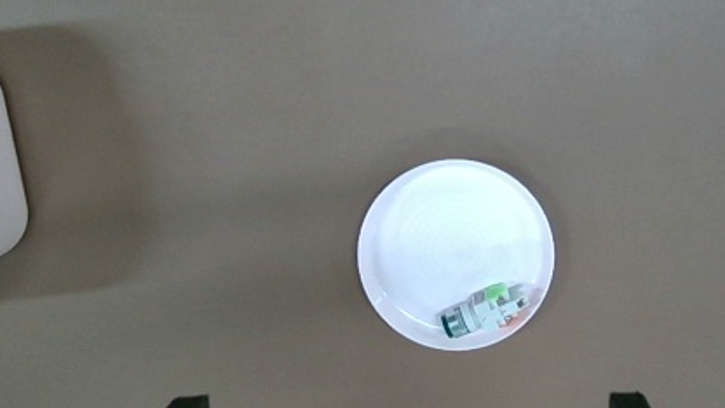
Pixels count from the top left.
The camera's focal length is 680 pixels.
1. teleop here, will the white plate near [453, 229] fit between the pads at 0.3 metres open? Write 1 for yes and 0 for no.
1
2. Please tell me the depth of the white plate near [453, 229] as seen from the camera.
about 0.641 metres
